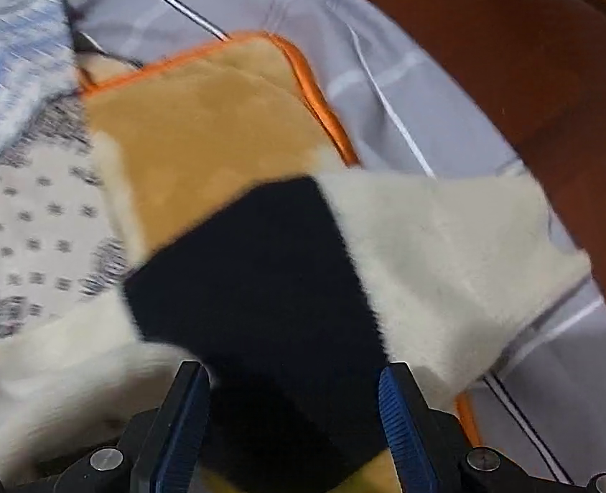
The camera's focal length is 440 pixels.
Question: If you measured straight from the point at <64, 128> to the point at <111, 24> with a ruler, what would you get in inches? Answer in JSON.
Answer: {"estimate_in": 5.3}

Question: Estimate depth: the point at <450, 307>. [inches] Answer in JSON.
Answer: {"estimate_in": 5.8}

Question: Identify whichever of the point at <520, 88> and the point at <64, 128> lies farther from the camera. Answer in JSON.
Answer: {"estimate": "point at <520, 88>"}

